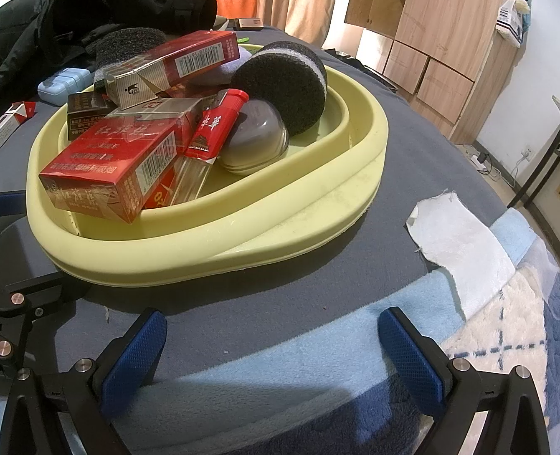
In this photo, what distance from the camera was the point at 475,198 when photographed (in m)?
0.198

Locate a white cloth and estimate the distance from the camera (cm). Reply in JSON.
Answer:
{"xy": [462, 254], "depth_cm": 14.9}

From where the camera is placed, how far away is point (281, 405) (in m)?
0.093

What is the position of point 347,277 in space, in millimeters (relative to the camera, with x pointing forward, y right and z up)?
(139, 38, -28)

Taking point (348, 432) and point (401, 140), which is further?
point (401, 140)

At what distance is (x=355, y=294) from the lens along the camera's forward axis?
0.133 m

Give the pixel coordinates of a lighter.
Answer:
[218, 127]

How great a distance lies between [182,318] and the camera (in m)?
0.116

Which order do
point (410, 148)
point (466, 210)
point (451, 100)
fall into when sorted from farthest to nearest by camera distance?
point (451, 100) > point (410, 148) > point (466, 210)

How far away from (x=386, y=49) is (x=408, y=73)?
0.866 feet

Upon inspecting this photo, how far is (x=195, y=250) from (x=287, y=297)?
0.059 m

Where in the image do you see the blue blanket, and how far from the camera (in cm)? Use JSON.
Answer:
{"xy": [269, 369], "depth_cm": 10.3}

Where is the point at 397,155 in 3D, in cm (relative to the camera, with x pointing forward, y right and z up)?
(22.5, 11.3, 7.0)

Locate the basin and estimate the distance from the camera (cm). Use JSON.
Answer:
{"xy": [226, 244], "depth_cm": 9.3}

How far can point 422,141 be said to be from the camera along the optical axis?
253 mm

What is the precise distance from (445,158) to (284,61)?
20.5 cm

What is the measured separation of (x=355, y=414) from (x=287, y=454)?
35 millimetres

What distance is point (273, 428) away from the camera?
86mm

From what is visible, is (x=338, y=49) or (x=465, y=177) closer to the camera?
(x=465, y=177)

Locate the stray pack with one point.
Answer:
(6, 127)

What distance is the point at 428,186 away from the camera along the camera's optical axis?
0.650 ft

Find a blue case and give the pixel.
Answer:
(63, 83)

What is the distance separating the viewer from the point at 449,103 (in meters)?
1.201
